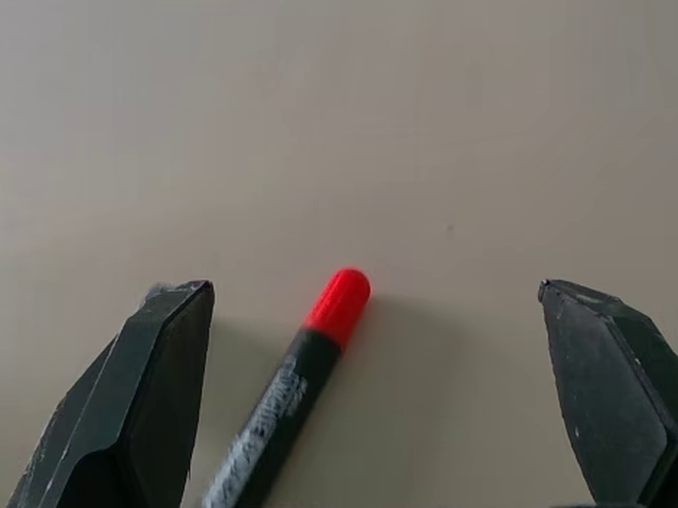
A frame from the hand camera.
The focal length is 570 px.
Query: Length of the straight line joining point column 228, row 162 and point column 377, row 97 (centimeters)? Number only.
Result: 8.5
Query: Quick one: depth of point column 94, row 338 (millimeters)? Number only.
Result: 227
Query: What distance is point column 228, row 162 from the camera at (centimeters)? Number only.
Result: 28.0
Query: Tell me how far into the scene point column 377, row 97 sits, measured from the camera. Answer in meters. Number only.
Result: 0.300
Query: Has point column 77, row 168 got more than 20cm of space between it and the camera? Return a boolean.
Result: true
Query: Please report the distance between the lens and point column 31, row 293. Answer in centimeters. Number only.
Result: 24.2
